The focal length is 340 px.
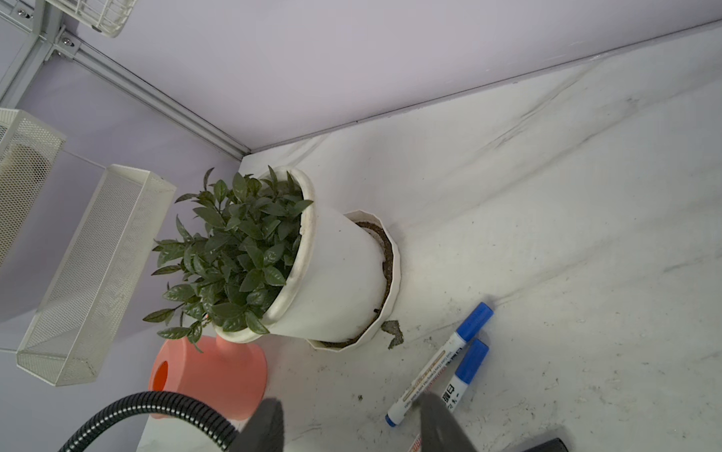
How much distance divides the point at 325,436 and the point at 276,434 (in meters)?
0.326

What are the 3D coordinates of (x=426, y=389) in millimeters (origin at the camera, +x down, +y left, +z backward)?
(139, -59, -313)

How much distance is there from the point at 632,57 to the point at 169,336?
0.467 m

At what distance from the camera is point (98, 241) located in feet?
1.943

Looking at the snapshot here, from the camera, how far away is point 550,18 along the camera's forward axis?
0.321m

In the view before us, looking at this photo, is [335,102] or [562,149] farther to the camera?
[335,102]

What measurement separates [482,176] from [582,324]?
15.6cm

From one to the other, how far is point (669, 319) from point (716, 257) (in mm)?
47

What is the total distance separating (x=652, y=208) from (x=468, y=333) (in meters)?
0.163

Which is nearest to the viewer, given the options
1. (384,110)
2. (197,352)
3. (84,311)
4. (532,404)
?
(532,404)

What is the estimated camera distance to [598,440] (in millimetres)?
233

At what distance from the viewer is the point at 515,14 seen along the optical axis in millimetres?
325

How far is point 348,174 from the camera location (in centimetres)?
50.3

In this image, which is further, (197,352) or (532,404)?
(197,352)

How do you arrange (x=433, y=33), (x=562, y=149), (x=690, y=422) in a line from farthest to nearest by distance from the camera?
(x=433, y=33) → (x=562, y=149) → (x=690, y=422)

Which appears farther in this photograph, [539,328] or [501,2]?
[501,2]

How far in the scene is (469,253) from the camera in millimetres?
337

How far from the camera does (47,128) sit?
46.2 centimetres

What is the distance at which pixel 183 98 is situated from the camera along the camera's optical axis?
2.229 ft

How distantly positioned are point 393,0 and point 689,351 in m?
0.363

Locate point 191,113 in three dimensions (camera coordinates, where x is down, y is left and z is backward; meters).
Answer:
(-0.231, 0.374, -0.720)

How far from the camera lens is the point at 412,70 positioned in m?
0.427

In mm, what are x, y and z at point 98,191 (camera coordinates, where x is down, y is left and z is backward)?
(-60, 485, -599)
